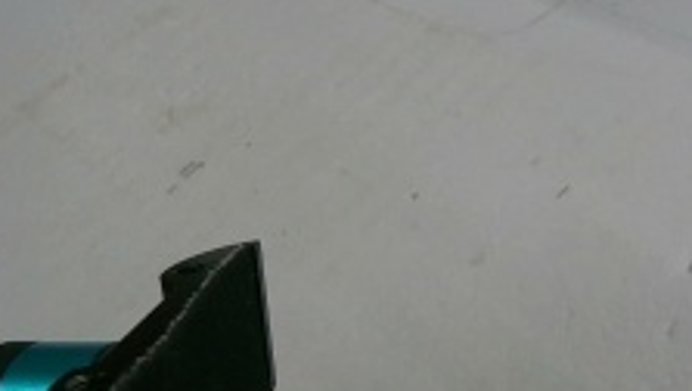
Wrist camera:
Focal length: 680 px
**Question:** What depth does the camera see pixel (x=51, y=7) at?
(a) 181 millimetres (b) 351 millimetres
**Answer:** (b) 351 millimetres

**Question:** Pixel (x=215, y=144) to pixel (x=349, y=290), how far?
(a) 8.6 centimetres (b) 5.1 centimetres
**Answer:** (a) 8.6 centimetres

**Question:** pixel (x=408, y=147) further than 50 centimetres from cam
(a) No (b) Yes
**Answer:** (a) No

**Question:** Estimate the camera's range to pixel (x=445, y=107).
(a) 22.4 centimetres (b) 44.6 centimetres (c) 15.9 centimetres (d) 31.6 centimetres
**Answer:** (a) 22.4 centimetres

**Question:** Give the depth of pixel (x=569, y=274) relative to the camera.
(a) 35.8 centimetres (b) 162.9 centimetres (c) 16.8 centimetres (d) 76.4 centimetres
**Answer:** (c) 16.8 centimetres

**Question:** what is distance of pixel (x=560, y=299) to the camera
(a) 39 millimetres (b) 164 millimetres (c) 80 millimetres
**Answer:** (b) 164 millimetres

